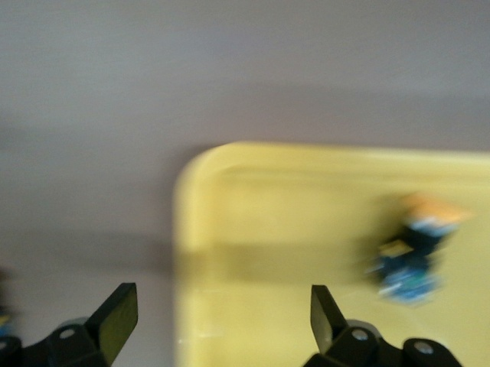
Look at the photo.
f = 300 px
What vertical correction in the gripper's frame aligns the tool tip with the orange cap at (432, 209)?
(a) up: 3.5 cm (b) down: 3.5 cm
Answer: a
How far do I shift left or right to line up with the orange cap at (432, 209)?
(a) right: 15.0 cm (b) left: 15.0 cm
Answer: a
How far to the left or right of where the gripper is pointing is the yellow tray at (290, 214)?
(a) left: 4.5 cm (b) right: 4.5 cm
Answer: b
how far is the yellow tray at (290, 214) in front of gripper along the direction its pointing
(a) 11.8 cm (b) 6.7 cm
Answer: b
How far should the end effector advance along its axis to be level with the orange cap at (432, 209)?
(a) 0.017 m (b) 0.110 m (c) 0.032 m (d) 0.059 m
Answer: d
